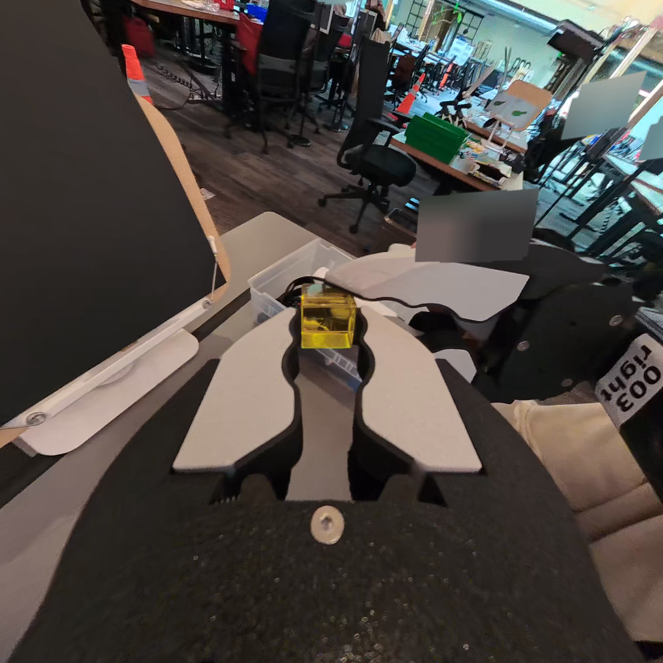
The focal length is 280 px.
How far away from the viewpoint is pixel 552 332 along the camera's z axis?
139 mm

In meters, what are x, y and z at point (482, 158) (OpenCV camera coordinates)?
(0.811, -0.926, 1.490)

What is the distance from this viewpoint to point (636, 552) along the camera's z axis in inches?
12.54

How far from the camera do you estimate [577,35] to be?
167.2 cm

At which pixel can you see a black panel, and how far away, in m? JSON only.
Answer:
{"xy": [82, 201], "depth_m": 0.253}

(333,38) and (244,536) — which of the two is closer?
(244,536)

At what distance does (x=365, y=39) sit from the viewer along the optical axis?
1.542m

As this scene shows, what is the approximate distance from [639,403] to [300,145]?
353.7 centimetres

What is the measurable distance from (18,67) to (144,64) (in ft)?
14.988

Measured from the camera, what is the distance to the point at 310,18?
212.7 cm

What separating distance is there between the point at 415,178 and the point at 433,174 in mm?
2137

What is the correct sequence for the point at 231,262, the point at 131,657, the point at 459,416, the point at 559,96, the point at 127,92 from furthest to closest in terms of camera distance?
the point at 559,96 > the point at 231,262 > the point at 127,92 > the point at 459,416 > the point at 131,657

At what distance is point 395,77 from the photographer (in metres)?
4.871

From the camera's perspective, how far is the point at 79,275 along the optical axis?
25.5 cm

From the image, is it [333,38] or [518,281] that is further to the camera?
[333,38]

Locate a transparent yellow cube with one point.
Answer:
(328,324)

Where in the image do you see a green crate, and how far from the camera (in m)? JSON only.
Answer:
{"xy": [436, 136], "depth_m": 1.398}

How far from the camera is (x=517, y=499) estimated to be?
5.6 cm

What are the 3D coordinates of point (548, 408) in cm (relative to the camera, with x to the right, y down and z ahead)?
(29.7, 10.6, 38.1)

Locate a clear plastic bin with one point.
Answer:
[287, 276]

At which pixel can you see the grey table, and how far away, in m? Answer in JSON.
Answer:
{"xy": [258, 233], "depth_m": 0.711}
